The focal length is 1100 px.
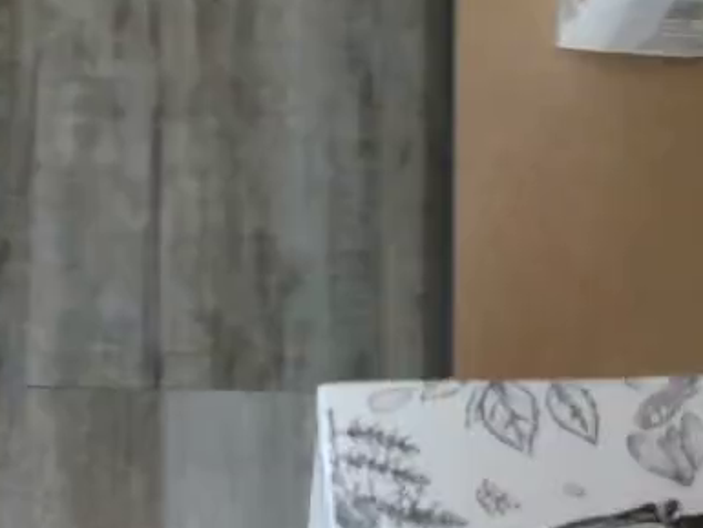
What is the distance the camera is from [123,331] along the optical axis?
0.409 meters

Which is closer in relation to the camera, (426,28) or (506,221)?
(506,221)

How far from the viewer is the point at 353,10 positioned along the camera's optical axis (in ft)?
1.455

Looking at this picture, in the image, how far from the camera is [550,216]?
0.350 m

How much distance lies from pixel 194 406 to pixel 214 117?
0.369 ft

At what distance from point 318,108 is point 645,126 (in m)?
0.131

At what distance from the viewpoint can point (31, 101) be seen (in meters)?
0.428

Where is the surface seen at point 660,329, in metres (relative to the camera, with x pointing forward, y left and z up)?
(0.343, -0.094, -0.020)

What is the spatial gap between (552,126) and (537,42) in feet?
0.092

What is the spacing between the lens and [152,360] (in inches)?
16.01

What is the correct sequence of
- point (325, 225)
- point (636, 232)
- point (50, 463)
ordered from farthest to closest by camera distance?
1. point (325, 225)
2. point (50, 463)
3. point (636, 232)

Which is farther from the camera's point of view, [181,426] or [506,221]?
[181,426]

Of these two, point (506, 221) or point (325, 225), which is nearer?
point (506, 221)

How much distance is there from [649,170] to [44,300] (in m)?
0.220

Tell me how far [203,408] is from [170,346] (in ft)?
0.087

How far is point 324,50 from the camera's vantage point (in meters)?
0.439

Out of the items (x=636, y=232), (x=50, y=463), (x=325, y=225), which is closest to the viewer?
(x=636, y=232)

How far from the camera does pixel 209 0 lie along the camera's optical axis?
44.1cm

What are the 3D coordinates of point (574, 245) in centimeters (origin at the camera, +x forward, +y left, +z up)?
(34.8, -6.9, 0.5)

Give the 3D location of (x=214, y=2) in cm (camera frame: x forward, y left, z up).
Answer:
(44.1, 5.4, 10.2)

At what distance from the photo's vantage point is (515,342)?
0.341 metres

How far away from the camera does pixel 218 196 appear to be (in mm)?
423

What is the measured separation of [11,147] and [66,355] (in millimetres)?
85
